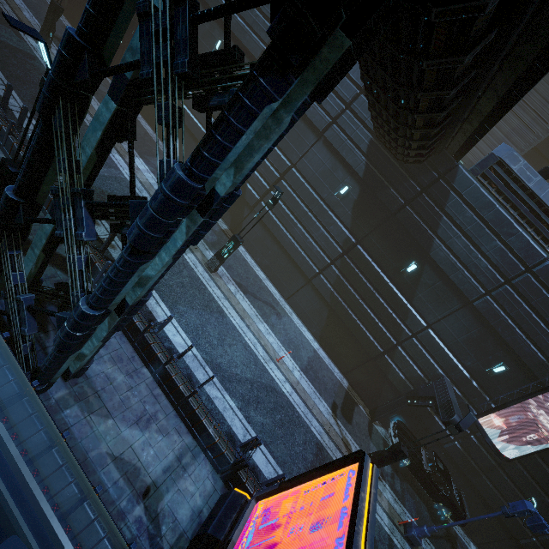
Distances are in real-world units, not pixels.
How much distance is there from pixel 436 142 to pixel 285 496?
12688 mm

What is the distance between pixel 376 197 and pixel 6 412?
16126 millimetres

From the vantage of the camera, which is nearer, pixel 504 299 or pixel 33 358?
pixel 33 358

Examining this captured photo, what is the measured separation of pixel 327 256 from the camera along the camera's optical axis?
16703 mm

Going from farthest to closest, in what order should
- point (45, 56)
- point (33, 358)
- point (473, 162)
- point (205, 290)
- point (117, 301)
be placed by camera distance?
1. point (473, 162)
2. point (205, 290)
3. point (33, 358)
4. point (45, 56)
5. point (117, 301)

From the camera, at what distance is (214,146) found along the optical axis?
325 cm

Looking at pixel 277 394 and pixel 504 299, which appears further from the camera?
pixel 504 299

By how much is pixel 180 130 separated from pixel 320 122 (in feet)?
33.4

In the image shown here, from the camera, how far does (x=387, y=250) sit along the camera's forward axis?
602 inches

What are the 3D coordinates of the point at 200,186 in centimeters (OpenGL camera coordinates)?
(-96, 114, -355)

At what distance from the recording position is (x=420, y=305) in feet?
49.5

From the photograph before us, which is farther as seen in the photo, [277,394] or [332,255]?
[332,255]

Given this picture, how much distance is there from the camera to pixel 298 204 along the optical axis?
16.6m

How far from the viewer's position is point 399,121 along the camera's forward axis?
30.2 feet

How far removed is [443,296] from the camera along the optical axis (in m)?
14.6

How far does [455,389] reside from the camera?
48.9 feet

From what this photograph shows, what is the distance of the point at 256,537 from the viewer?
310 inches

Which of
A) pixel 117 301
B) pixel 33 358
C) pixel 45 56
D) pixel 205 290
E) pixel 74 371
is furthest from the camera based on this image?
pixel 205 290

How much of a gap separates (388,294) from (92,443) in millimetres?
14259

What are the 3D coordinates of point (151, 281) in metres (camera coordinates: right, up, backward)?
(-2.31, -0.14, -5.16)

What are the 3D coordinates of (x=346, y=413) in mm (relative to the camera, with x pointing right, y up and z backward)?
(4000, -7645, -15148)

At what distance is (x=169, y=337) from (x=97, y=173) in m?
6.16

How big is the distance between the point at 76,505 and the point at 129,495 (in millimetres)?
1500
